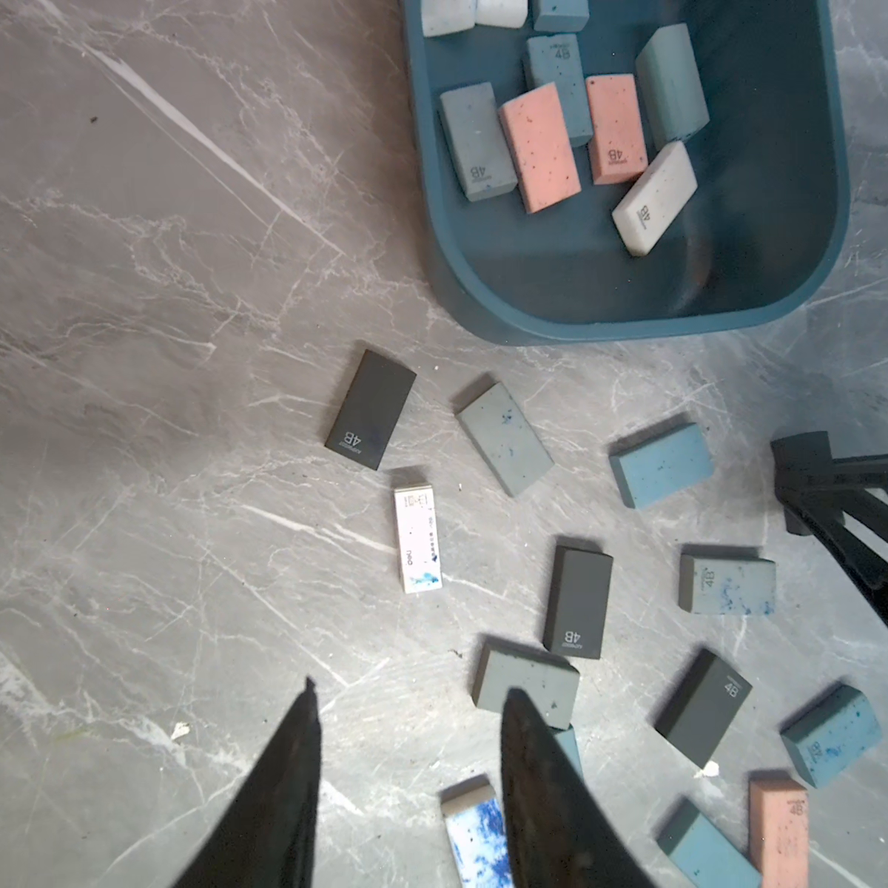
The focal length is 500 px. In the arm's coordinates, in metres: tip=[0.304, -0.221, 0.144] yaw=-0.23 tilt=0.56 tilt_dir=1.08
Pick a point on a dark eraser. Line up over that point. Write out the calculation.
Dark eraser: at (374, 402)
Where the gripper would land: (368, 577)
Error right in the picture ≈ 0.002 m
Error up in the picture ≈ 0.072 m
Picture right, in the arm's axes = (cos(yaw), sin(yaw)) = (cos(-0.23), sin(-0.23)) = (0.974, -0.228)
Picture up, in the arm's axes = (-sin(yaw), cos(yaw)) = (0.228, 0.974)
Move = error right · picture right + error up · picture up = 0.002 · (0.974, -0.228) + 0.072 · (0.228, 0.974) = (0.018, 0.070) m
Goal = tip + move = (0.304, -0.221) + (0.018, 0.070) = (0.322, -0.151) m
Length of the move = √(0.018² + 0.070²) = 0.072 m
Already lined up (within 0.02 m)? 0.072 ≥ 0.02, so no
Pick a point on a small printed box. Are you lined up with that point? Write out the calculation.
Small printed box: at (413, 497)
Where the gripper would land: (368, 577)
Error right in the picture ≈ 0.019 m
Error up in the picture ≈ 0.034 m
Picture right, in the arm's axes = (cos(yaw), sin(yaw)) = (cos(-0.23), sin(-0.23)) = (0.974, -0.228)
Picture up, in the arm's axes = (-sin(yaw), cos(yaw)) = (0.228, 0.974)
Move = error right · picture right + error up · picture up = 0.019 · (0.974, -0.228) + 0.034 · (0.228, 0.974) = (0.026, 0.029) m
Goal = tip + move = (0.304, -0.221) + (0.026, 0.029) = (0.330, -0.192) m
Length of the move = √(0.026² + 0.029²) = 0.039 m
Lined up (within 0.02 m)? 0.039 ≥ 0.02, so no
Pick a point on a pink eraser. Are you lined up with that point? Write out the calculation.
Pink eraser: at (531, 115)
Where the gripper would land: (368, 577)
Error right in the picture ≈ 0.068 m
Error up in the picture ≈ 0.191 m
Picture right, in the arm's axes = (cos(yaw), sin(yaw)) = (cos(-0.23), sin(-0.23)) = (0.974, -0.228)
Picture up, in the arm's axes = (-sin(yaw), cos(yaw)) = (0.228, 0.974)
Move = error right · picture right + error up · picture up = 0.068 · (0.974, -0.228) + 0.191 · (0.228, 0.974) = (0.110, 0.171) m
Goal = tip + move = (0.304, -0.221) + (0.110, 0.171) = (0.414, -0.050) m
Length of the move = √(0.110² + 0.171²) = 0.203 m
Lined up (within 0.02 m)? 0.203 ≥ 0.02, so no
